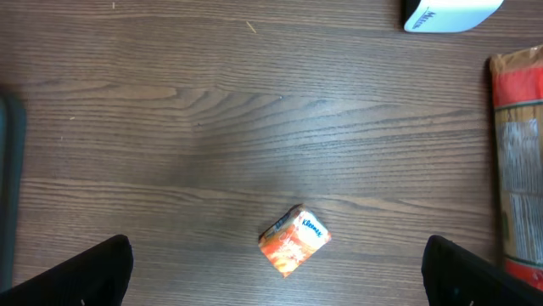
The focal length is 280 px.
Measured from the camera, pixel (41, 56) is 34 cm away.
Looking through the camera, pixel (358, 91) is about 35 cm away.
From the look of it, pixel (220, 86) is 35 cm from the camera.
In camera coordinates, pixel (340, 68) has a depth of 35 cm.
The distance between the lens and pixel (407, 71) is 35 cm.
The segment joining pixel (41, 56) and pixel (340, 68) has a length of 38 cm.
